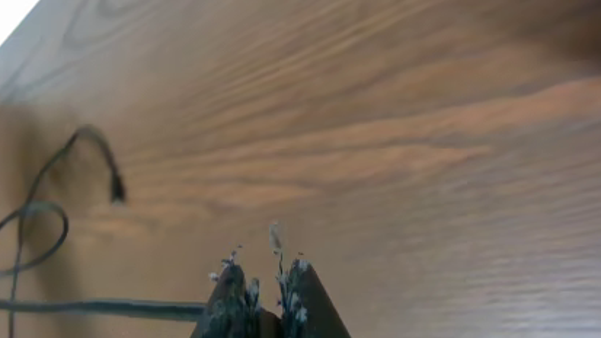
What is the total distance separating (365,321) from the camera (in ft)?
0.848

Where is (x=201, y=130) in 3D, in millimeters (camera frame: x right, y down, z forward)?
(-77, -30, 359)

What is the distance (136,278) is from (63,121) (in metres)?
0.235

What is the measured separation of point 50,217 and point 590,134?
1.750 ft

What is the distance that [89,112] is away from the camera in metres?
0.484

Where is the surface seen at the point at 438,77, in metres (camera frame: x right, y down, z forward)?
(0.068, -0.045, 0.238)

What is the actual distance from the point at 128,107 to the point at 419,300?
317 mm

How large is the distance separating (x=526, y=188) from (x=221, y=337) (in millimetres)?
178

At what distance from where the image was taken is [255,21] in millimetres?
326

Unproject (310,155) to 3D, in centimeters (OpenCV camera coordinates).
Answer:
(0.6, -0.9, 28.8)

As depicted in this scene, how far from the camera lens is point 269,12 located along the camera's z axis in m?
0.317

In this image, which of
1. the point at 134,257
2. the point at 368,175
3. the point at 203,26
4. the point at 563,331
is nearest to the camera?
the point at 563,331

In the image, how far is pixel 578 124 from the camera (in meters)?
0.199

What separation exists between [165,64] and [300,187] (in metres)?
0.186

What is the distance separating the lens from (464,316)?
0.226 meters

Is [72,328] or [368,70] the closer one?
[368,70]

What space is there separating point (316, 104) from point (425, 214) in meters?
0.093

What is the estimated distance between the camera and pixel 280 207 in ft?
0.990

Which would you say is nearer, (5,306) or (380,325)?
(380,325)

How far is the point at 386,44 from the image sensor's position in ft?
0.847

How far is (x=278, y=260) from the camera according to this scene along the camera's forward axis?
0.985 feet

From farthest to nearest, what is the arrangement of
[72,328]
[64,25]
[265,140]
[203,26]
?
[64,25], [72,328], [203,26], [265,140]

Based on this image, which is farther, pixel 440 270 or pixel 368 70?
pixel 368 70
